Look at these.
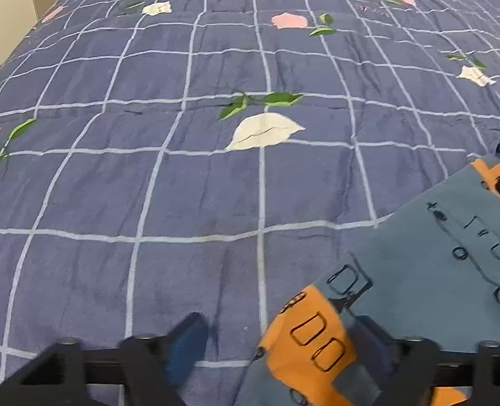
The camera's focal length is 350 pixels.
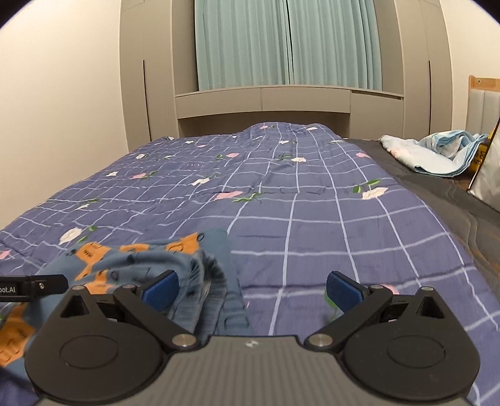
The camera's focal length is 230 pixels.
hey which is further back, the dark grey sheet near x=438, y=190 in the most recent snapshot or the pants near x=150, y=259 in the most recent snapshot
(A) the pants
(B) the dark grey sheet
(B) the dark grey sheet

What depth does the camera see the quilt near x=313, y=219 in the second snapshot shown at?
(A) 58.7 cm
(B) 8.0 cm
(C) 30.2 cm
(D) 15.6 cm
(C) 30.2 cm

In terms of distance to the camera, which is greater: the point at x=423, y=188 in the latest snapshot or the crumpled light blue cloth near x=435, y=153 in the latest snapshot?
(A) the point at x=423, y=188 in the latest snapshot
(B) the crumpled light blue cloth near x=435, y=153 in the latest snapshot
(B) the crumpled light blue cloth near x=435, y=153 in the latest snapshot

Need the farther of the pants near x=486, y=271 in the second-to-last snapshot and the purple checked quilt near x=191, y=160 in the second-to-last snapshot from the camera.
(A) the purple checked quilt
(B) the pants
(A) the purple checked quilt

